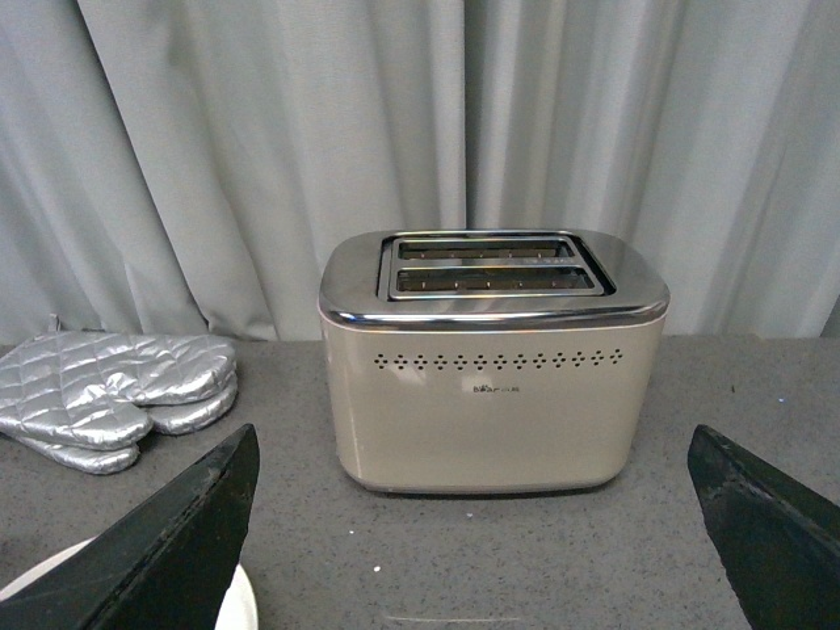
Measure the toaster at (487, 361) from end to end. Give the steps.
Physical span: about 23.2 cm
Endpoints: (327, 361), (652, 361)
Span in the image = 652 - 327 = 325 px
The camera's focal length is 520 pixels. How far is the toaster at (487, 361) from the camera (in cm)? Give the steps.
Distance from the camera = focal length * physical span / span in the image = 520 * 23.2 / 325 = 37.1 cm
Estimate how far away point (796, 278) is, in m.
0.627
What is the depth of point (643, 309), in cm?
34.6
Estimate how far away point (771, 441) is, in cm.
49.1
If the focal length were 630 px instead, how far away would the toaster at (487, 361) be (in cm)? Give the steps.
Distance from the camera = focal length * physical span / span in the image = 630 * 23.2 / 325 = 45.0 cm
